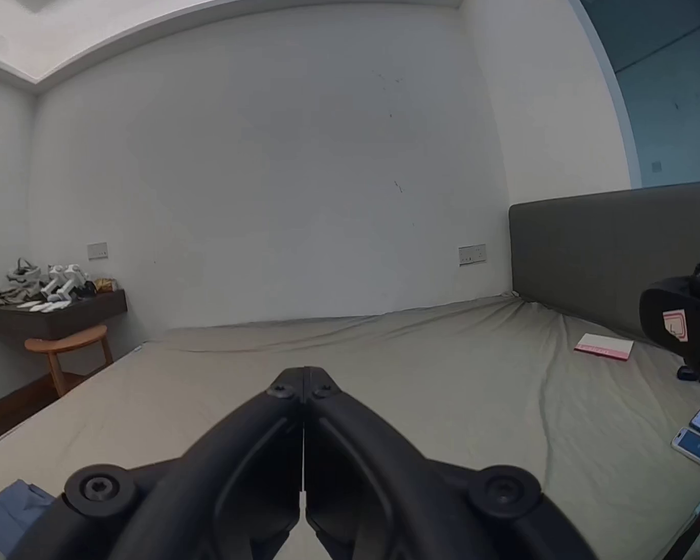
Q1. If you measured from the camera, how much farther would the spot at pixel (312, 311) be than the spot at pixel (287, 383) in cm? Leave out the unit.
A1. 140

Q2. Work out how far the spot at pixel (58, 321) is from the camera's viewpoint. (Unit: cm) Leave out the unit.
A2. 84

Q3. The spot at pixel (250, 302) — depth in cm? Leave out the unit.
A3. 146

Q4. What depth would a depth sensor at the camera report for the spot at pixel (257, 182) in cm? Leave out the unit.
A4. 136

